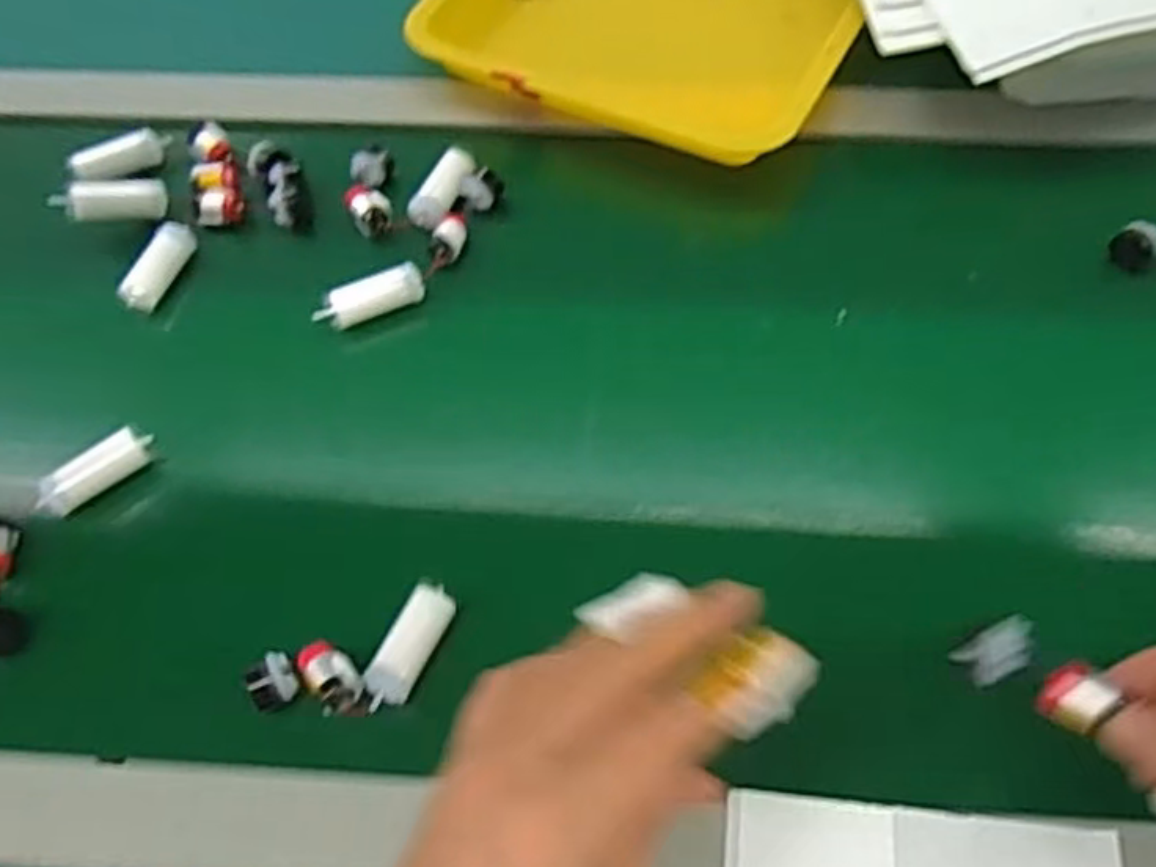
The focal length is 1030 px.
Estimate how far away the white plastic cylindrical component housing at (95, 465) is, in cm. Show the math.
Edges: (35, 509), (153, 435)
Physical span: about 6.7 cm
Apparent span = sqrt((153 - 35)^2 + (509 - 435)^2) = 139 px
Depth = focal length * physical span / apparent span = 1030 * 6.7 / 139 = 49.6 cm
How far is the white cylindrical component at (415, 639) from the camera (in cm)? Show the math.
Edges: (442, 586), (370, 713)
Physical span: about 6.4 cm
Apparent span = sqrt((442 - 370)^2 + (713 - 586)^2) = 146 px
Depth = focal length * physical span / apparent span = 1030 * 6.4 / 146 = 45.2 cm
